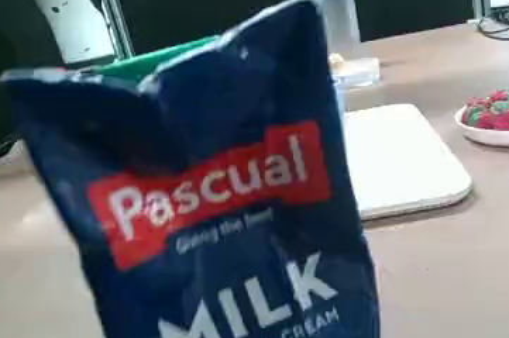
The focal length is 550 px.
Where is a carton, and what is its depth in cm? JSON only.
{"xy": [241, 293], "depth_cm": 13.0}
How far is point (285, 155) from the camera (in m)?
0.124
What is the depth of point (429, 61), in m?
1.188
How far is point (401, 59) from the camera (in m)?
1.280
